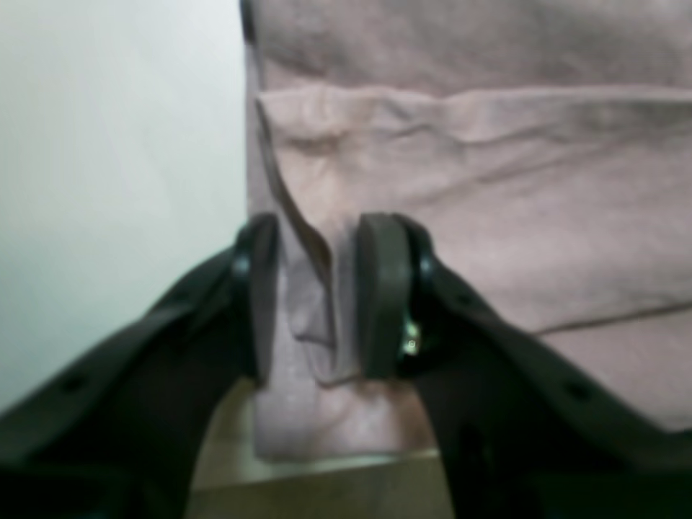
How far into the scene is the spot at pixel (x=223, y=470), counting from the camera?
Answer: 0.124 meters
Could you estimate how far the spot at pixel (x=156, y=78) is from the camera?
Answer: 0.107 meters
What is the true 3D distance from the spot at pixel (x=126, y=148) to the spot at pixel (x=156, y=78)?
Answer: 0.021 meters
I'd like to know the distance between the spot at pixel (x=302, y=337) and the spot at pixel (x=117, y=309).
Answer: 0.056 meters
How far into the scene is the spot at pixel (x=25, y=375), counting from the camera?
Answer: 0.112 meters
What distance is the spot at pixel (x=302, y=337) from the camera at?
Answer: 0.116 meters
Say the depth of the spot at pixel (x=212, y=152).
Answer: 0.112 meters
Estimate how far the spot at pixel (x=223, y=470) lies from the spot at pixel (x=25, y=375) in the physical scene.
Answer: 0.067 meters
